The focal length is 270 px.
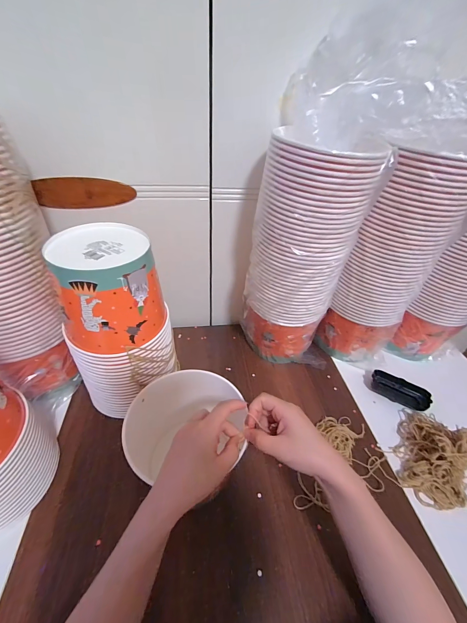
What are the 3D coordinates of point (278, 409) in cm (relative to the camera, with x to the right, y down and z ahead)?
(5.4, 11.5, 31.5)

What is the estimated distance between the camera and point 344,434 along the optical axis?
466 mm

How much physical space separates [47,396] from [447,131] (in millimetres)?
741

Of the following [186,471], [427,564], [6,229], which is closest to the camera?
[186,471]

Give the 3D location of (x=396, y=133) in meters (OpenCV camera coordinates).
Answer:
(0.223, -0.243, 0.366)

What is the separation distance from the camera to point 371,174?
0.34 metres

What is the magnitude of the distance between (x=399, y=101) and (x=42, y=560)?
2.359 feet

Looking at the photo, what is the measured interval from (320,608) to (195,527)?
0.594 ft

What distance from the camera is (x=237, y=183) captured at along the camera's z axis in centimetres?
50.6

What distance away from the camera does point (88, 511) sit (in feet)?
1.28

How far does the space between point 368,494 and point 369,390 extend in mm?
320

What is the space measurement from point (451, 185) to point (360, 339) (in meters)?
0.32

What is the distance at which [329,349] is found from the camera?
2.111ft

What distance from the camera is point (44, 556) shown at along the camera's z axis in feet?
1.15

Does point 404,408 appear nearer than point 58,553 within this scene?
No

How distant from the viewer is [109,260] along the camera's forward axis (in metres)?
0.35

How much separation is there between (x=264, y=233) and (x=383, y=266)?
0.710 ft

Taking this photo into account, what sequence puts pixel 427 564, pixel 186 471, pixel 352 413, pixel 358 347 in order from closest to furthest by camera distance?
1. pixel 186 471
2. pixel 427 564
3. pixel 352 413
4. pixel 358 347

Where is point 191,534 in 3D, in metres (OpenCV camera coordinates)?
(-0.060, 0.319, 0.383)

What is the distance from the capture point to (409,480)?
43.8 cm

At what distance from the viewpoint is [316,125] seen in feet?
1.18

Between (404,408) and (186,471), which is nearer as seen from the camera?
(186,471)

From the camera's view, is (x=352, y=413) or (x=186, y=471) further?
(x=352, y=413)
